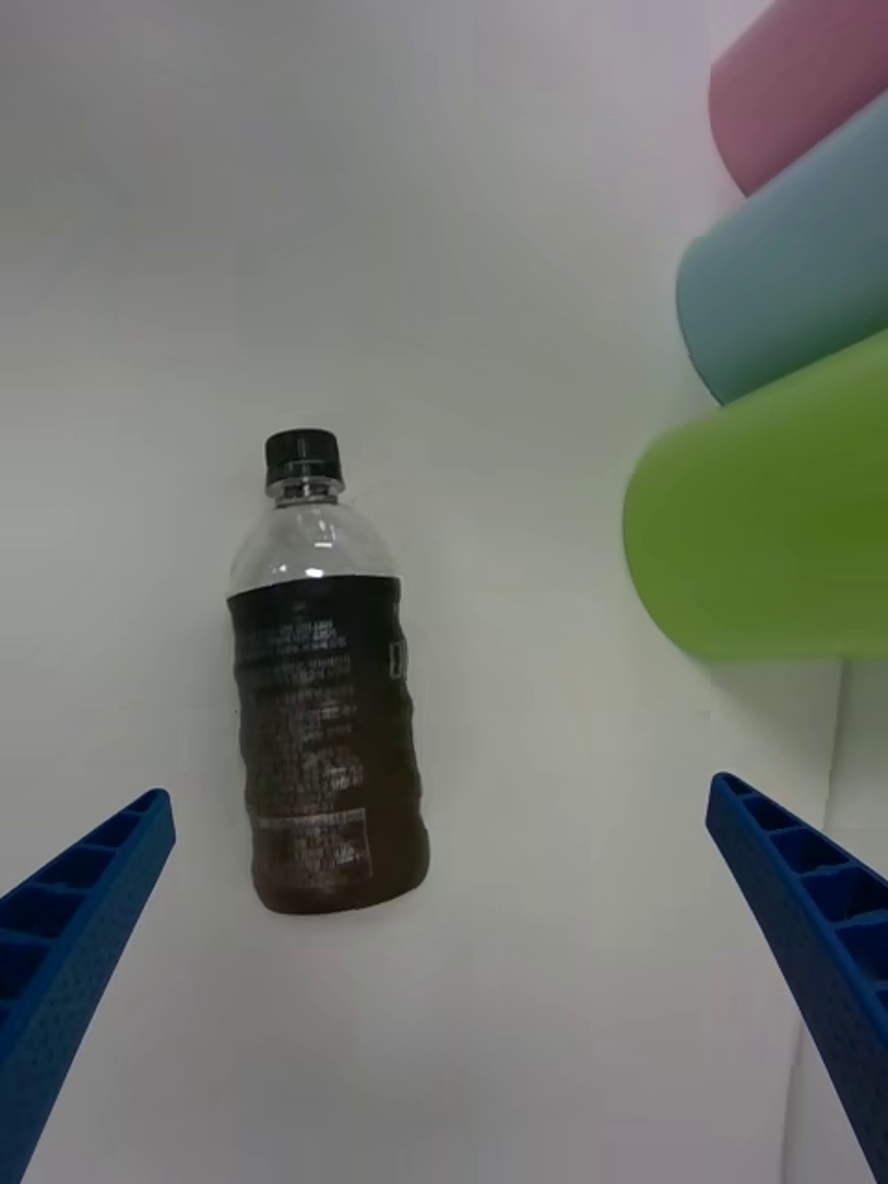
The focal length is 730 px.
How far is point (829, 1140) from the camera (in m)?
0.436
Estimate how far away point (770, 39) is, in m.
0.463
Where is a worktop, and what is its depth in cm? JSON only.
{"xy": [520, 333], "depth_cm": 40.3}
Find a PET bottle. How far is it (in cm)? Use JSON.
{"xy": [328, 742], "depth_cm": 25.9}
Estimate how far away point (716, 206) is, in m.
0.496
